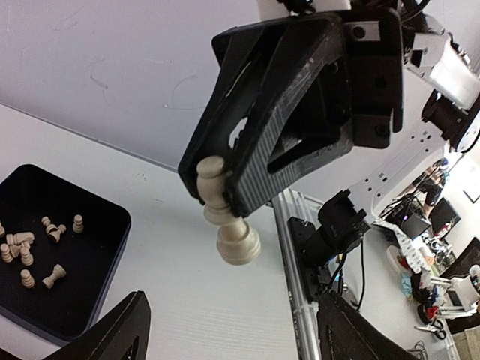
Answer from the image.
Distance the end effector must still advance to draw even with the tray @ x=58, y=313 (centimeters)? 6.5 centimeters
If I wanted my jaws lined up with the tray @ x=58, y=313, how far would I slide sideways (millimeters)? left 198 millimeters
